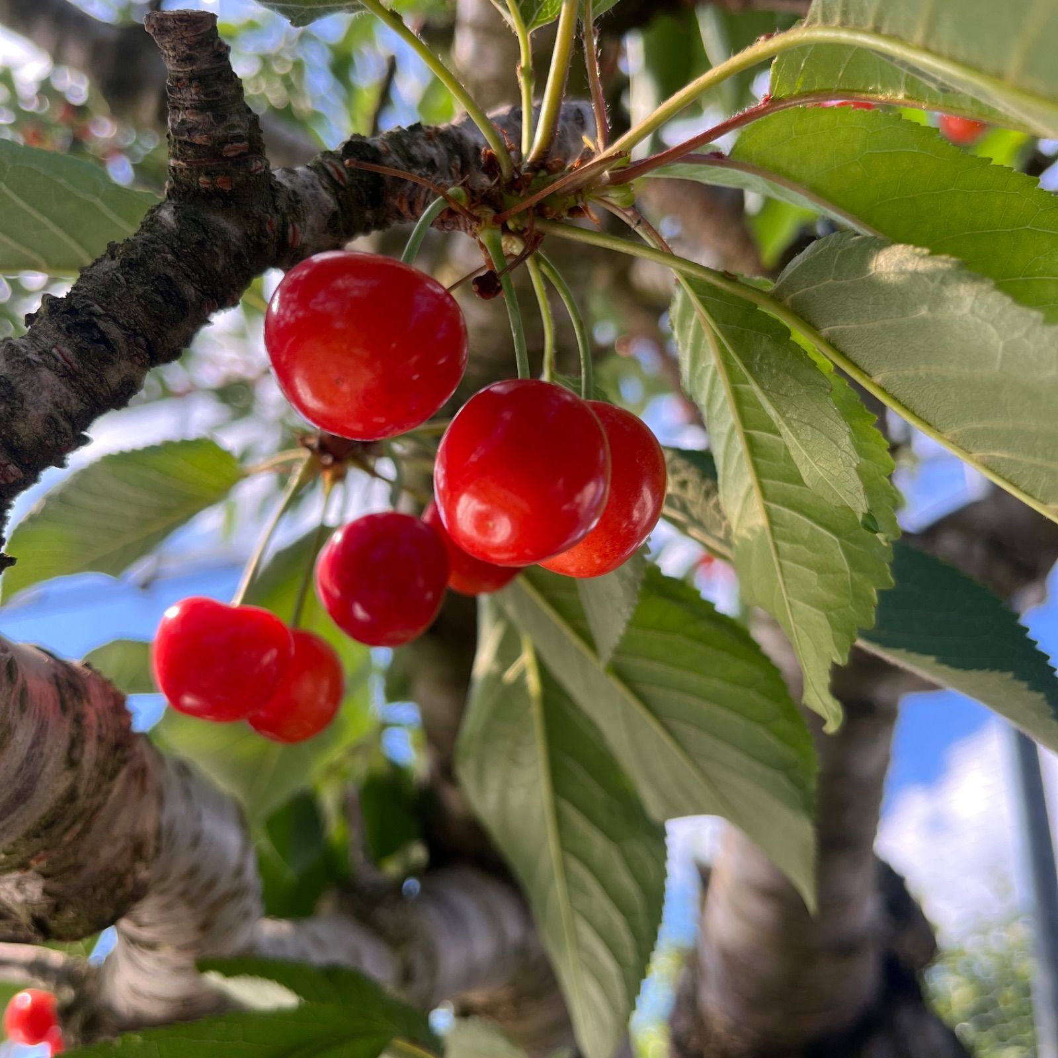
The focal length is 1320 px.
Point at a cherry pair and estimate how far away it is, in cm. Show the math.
Pixel: (246, 670)
Edge pixels: (156, 636), (340, 701)
Apparent size = √((340 − 156)² + (701 − 636)²) = 195 px
Physical size ≈ 3.2 cm
Depth = focal length × physical size / apparent size = 1320 × 3.2 / 195 = 21.7 cm
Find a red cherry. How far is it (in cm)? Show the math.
Pixel: (364, 343)
Edge pixels: (269, 305), (457, 381)
Apparent size = √((457 − 269)² + (381 − 305)²) = 203 px
Physical size ≈ 2.5 cm
Depth = focal length × physical size / apparent size = 1320 × 2.5 / 203 = 16.3 cm
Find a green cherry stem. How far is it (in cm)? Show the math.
Pixel: (273, 525)
Edge pixels: (232, 604), (311, 454)
Apparent size = √((311 − 232)² + (604 − 454)²) = 170 px
Physical size ≈ 3.1 cm
Depth = focal length × physical size / apparent size = 1320 × 3.1 / 170 = 24.1 cm
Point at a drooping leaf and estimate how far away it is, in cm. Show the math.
Pixel: (777, 502)
Edge pixels: (691, 285), (840, 717)
Apparent size = √((840 − 691)² + (717 − 285)²) = 457 px
Physical size ≈ 6.6 cm
Depth = focal length × physical size / apparent size = 1320 × 6.6 / 457 = 19.1 cm
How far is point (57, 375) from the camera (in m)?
0.151
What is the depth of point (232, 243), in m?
0.161
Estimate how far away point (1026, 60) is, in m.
0.126
